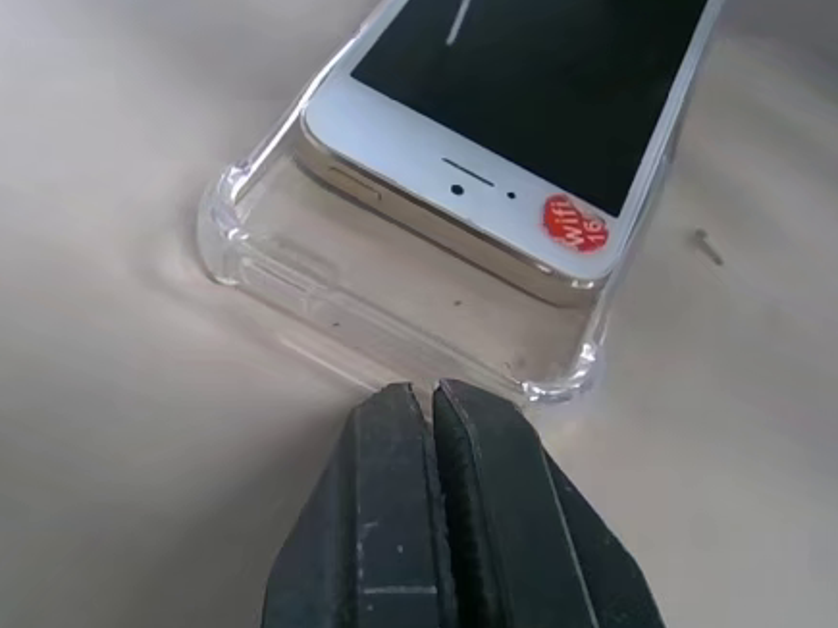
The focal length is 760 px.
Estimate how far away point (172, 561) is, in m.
0.09
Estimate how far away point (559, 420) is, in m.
0.11
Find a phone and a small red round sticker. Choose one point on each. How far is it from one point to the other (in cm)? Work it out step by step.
Phone: pixel (499, 112), depth ~ 12.3 cm
Small red round sticker: pixel (573, 228), depth ~ 11.6 cm
Offset in the image plane ~ 2.3 cm
Depth offset = 12.3 - 11.6 = 0.7 cm
Distance = sqrt(offset in the image plane**2 + depth offset**2) = sqrt(2.3**2 + 0.7**2) = 2.4 cm
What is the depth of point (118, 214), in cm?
10.8
